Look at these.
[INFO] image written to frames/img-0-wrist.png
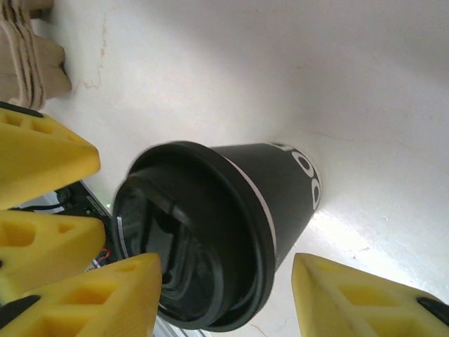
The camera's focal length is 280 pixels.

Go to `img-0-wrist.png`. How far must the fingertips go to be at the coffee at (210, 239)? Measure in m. 0.011
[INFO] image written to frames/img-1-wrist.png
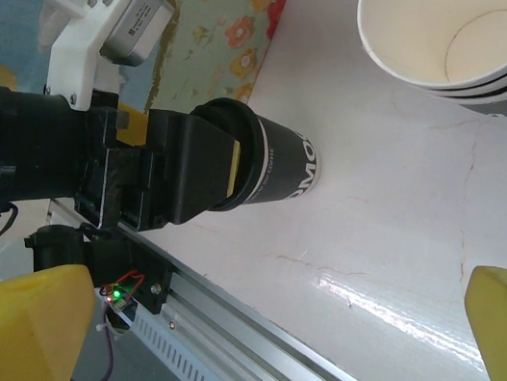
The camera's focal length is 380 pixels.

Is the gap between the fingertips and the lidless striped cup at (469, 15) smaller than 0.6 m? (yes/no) Yes.
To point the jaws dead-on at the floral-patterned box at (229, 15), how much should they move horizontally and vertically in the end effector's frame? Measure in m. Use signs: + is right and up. -0.047, +0.024
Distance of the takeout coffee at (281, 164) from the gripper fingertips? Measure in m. 0.202
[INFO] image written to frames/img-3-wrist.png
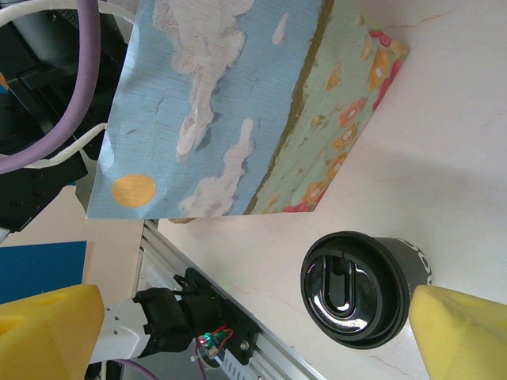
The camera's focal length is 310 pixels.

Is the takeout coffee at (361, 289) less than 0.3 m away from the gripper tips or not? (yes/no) Yes.
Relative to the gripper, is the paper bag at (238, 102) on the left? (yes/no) Yes.
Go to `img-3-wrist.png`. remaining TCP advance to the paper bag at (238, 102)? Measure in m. 0.158
